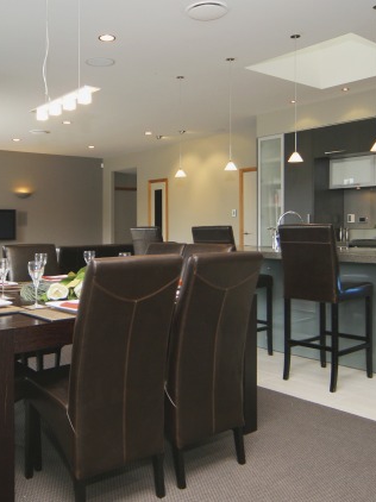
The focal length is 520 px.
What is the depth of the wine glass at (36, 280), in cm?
243.0
